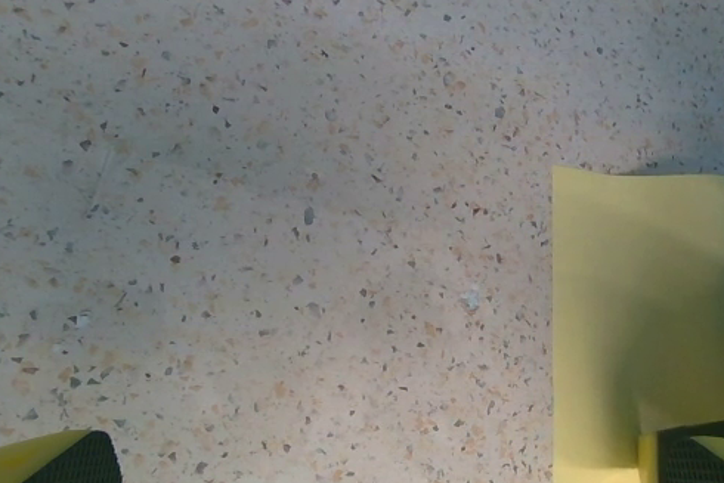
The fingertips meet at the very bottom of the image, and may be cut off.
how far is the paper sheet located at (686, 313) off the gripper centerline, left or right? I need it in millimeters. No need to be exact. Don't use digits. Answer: right by one hundred twenty-five millimetres
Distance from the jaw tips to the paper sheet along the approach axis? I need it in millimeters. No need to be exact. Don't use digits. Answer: one hundred thirty-nine millimetres
